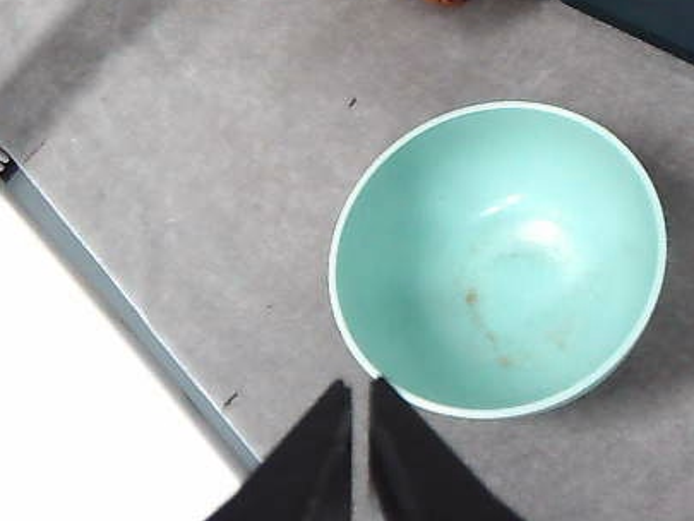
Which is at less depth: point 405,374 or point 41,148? point 405,374
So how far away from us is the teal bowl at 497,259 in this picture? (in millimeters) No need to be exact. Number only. 327
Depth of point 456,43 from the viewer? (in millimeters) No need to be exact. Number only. 377
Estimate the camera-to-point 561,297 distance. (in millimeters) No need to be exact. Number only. 309
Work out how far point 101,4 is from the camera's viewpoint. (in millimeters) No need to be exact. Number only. 501
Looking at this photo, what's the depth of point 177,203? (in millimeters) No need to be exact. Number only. 411
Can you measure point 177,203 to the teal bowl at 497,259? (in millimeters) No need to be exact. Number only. 178
